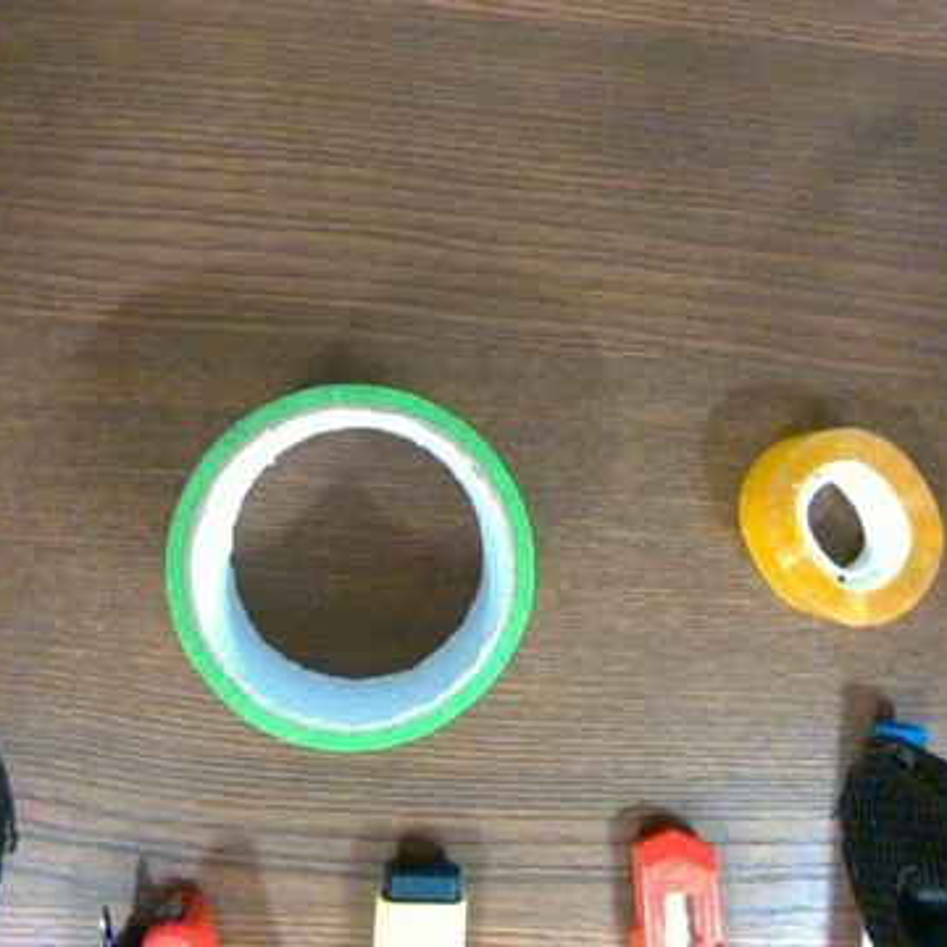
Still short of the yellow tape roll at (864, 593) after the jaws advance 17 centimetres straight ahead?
No
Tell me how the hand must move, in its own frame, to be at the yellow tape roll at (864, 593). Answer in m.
0.126 to the right, 0.068 down, 0.137 forward
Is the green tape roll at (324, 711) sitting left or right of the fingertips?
left
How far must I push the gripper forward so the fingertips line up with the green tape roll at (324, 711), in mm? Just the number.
96
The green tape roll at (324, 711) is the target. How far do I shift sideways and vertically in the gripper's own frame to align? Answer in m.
0.027 to the left, 0.076 down
